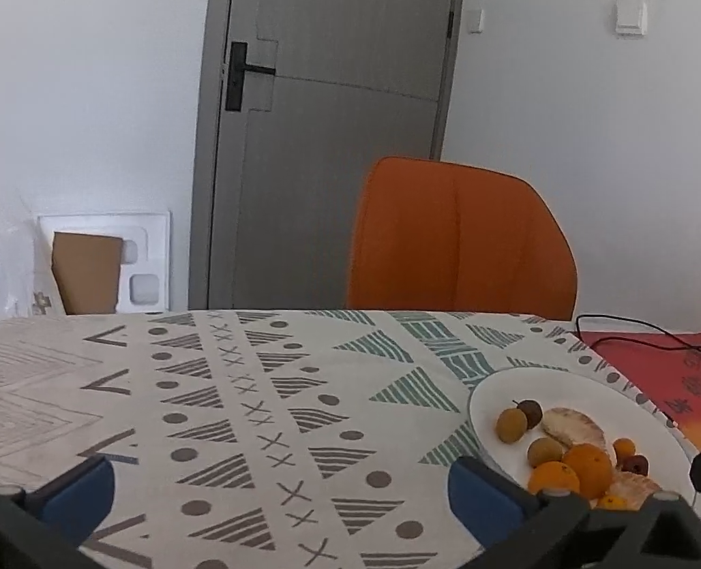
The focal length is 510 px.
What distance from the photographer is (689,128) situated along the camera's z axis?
2.892 feet

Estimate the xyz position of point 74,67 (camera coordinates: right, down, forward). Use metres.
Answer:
(-0.838, -0.718, 1.331)

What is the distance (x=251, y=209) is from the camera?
1.71m

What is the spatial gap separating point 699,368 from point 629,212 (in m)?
0.53

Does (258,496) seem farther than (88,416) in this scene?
No

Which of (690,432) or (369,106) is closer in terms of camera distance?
(690,432)

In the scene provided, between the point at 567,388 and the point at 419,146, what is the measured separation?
1527mm

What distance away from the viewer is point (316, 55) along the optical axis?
5.216 feet

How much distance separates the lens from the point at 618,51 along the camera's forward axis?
41.07 inches

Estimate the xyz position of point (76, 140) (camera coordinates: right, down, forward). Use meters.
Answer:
(-0.859, -0.491, 1.418)

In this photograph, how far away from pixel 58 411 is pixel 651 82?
126.3cm

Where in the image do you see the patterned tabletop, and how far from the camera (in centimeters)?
(220, 403), 38.1 centimeters

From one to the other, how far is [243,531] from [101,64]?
1.56m

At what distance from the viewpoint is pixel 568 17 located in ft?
3.89

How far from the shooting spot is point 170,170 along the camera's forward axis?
5.144 feet

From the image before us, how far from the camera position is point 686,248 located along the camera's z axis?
2.993 ft

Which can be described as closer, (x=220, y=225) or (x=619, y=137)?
(x=619, y=137)

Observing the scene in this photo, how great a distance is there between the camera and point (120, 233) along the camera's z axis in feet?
5.12
